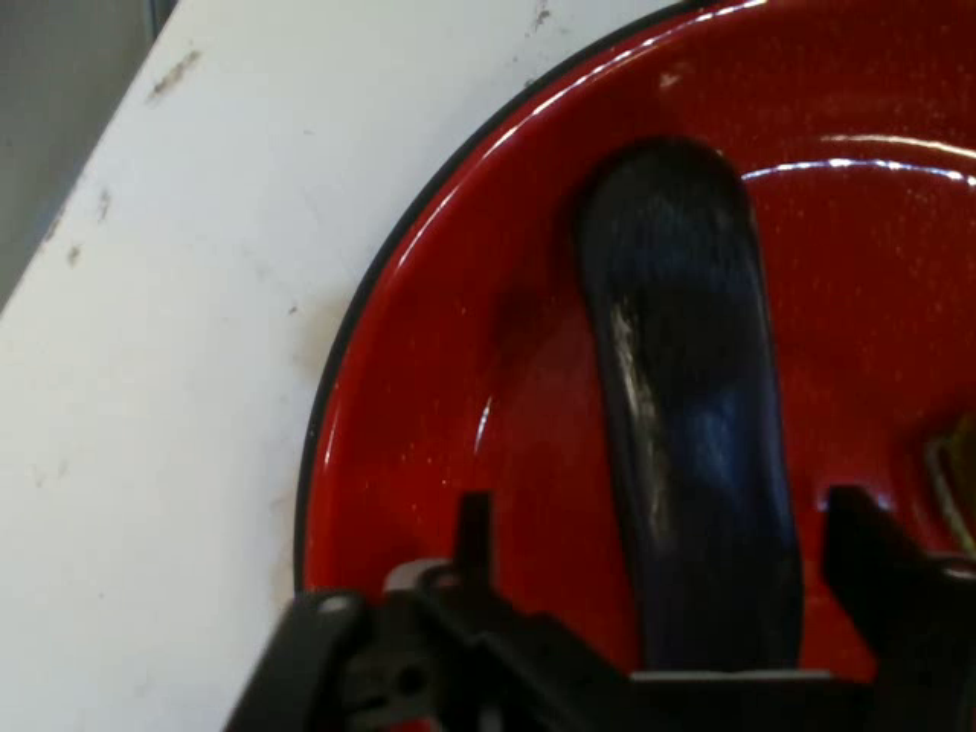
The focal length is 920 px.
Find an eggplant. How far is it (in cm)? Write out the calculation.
Pixel: (687, 414)
Edge pixels: (605, 423), (780, 395)
Apparent size = sqrt((780 - 605)^2 + (423 - 395)^2) = 177 px
Real size ≈ 3.7 cm
Distance = focal length * real size / apparent size = 920 * 3.7 / 177 = 19.2 cm
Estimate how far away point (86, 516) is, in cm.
24.8
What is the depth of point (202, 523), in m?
0.243
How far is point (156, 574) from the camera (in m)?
0.244
